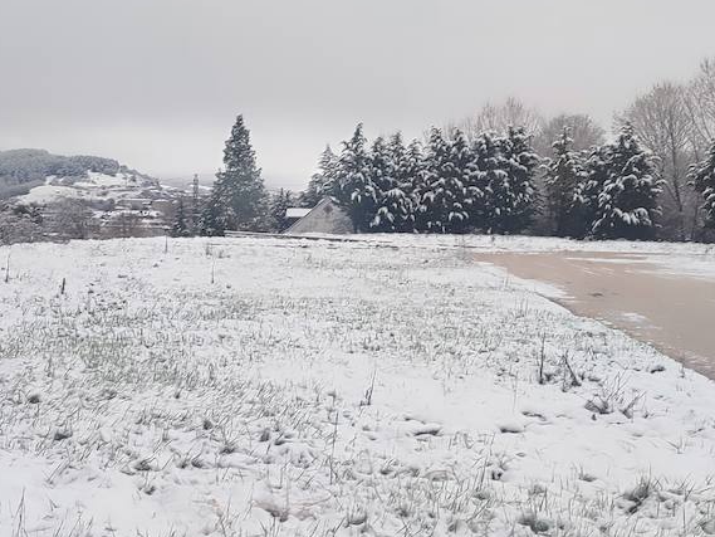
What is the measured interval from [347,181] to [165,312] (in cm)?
5225

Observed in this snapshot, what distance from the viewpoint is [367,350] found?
1089cm

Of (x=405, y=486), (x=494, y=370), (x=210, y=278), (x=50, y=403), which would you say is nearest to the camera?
(x=405, y=486)

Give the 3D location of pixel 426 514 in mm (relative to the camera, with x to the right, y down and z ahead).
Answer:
(476, 1758, 5260)

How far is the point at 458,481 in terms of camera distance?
19.6 feet

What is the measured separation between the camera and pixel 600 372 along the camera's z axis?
979 cm

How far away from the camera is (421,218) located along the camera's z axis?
6135 cm

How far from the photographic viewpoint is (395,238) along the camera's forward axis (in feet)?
173

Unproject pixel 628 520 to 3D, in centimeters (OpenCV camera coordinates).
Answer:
(195, 181, 541)

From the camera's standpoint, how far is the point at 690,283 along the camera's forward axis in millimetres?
22787

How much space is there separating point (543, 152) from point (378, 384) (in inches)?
2803

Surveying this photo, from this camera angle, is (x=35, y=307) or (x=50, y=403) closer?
(x=50, y=403)

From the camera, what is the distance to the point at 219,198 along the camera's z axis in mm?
67724

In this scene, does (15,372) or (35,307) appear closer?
(15,372)

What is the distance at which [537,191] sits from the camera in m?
60.4

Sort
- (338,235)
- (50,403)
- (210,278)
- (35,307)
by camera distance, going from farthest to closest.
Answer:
1. (338,235)
2. (210,278)
3. (35,307)
4. (50,403)

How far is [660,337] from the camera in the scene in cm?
1299

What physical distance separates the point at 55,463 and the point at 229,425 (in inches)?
66.7

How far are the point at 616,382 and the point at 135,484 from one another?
622 centimetres

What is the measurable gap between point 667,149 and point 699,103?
4.76 meters

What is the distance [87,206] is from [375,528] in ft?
257

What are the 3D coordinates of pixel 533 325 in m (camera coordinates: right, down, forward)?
(3.29, 1.02, 13.66)
